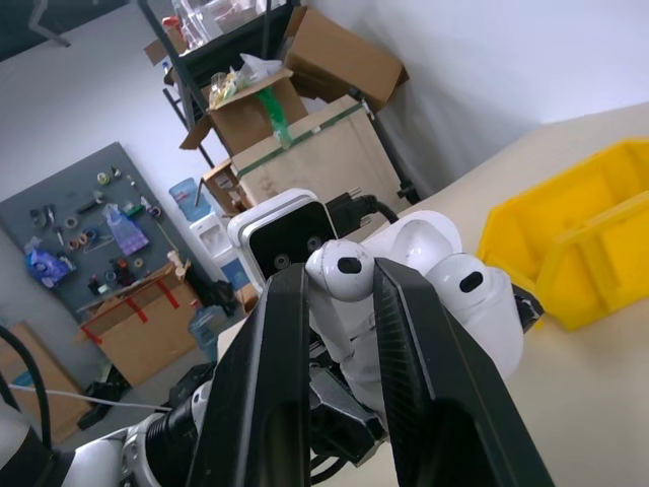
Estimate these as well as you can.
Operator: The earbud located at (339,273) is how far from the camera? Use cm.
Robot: Approximately 10.4 cm.
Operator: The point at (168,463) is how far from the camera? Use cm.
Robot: Approximately 26.5 cm.
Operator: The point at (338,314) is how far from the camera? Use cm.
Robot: Approximately 11.1 cm.
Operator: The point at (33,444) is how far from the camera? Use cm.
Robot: Approximately 26.9 cm.
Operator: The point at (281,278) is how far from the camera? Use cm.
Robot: Approximately 8.5 cm.
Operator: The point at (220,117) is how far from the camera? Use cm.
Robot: Approximately 102.7 cm.
